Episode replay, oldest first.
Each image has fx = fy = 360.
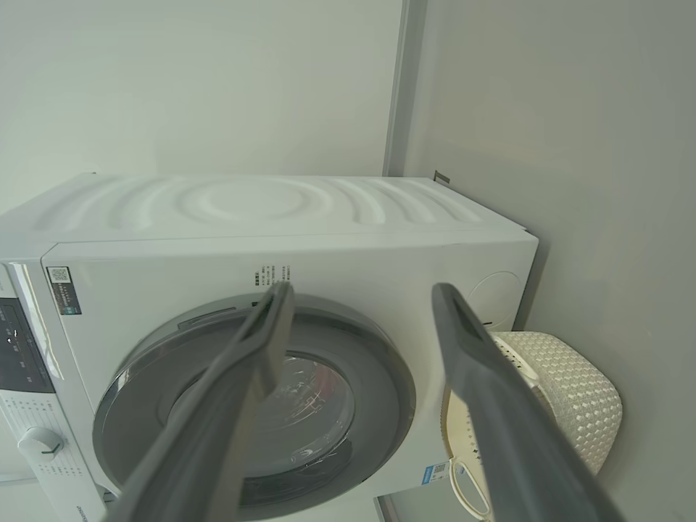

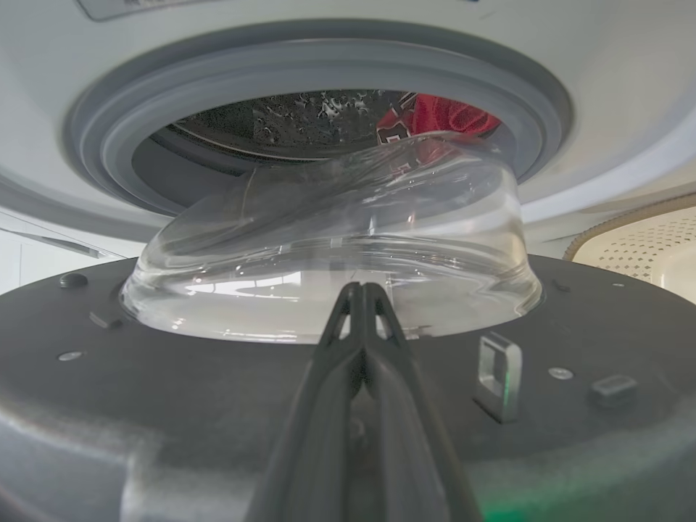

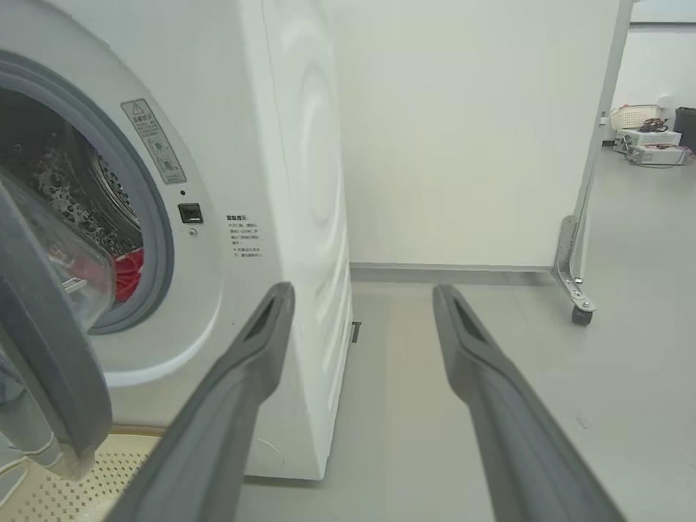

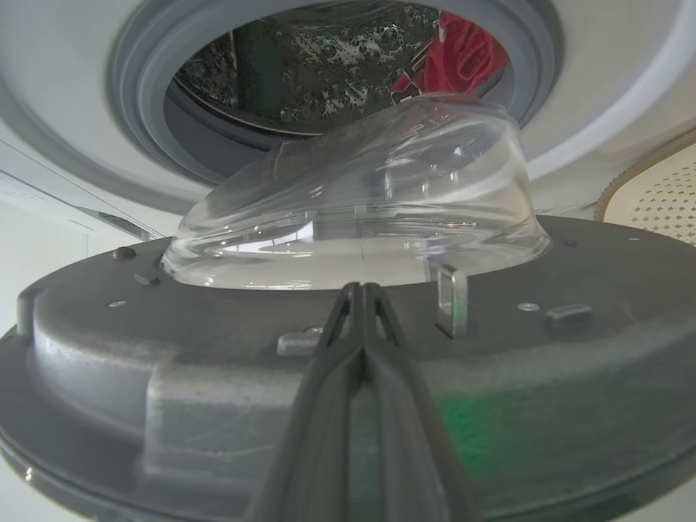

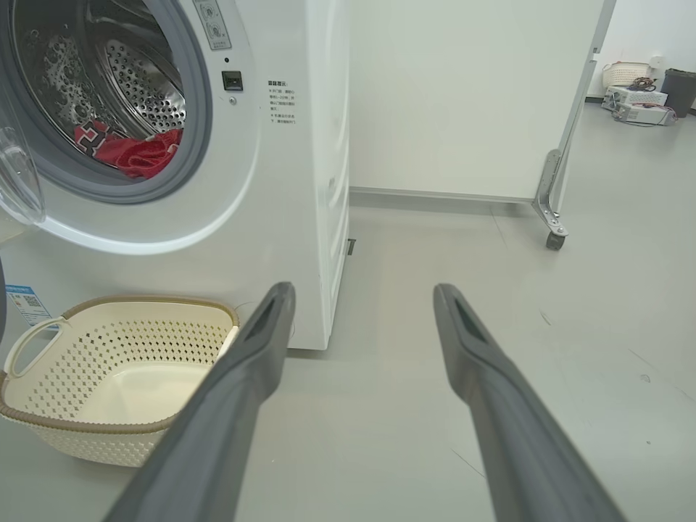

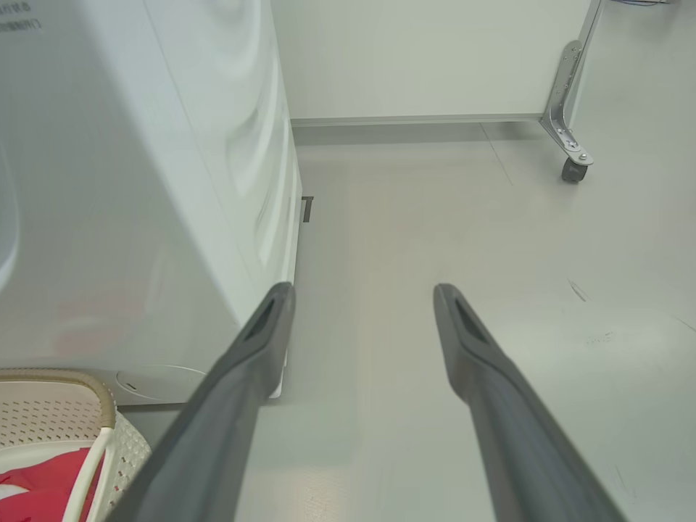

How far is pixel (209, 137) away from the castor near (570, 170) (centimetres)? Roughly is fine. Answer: Estimated: 74 cm.
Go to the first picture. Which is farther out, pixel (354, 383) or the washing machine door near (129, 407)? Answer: Pixel (354, 383) sits farther back.
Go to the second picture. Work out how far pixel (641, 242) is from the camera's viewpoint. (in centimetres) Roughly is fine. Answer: It's 34 cm away.
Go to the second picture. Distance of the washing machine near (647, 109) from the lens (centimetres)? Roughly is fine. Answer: Around 18 cm.
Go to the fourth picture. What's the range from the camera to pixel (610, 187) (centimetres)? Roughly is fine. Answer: It's about 36 cm away.
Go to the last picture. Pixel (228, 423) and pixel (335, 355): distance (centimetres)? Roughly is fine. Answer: 44 cm or so.
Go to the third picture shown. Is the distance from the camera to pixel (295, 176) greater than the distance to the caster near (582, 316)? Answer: No
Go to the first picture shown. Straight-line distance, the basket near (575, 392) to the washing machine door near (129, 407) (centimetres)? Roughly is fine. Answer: Approximately 57 cm.
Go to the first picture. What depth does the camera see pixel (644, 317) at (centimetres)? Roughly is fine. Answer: That's 41 cm.
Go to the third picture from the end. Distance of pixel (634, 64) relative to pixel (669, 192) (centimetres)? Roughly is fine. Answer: Approximately 18 cm.
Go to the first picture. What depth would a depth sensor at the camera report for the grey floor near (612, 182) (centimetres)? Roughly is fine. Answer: 46 cm from the camera.
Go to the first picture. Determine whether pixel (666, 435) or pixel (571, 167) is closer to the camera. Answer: pixel (666, 435)
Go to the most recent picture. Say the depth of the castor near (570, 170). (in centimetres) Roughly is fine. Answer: 73 cm or so.
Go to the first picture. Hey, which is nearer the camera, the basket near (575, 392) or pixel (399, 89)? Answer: Pretty sure it's the basket near (575, 392).
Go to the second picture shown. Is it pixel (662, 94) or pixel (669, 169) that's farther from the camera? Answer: Pixel (669, 169) is deeper.
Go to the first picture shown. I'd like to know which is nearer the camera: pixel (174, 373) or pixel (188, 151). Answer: Should be pixel (174, 373).
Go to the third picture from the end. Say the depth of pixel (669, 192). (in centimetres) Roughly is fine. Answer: About 33 cm.
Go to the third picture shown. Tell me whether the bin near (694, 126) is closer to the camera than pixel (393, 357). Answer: No
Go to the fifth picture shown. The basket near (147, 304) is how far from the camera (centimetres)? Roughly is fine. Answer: Looks like 57 cm.
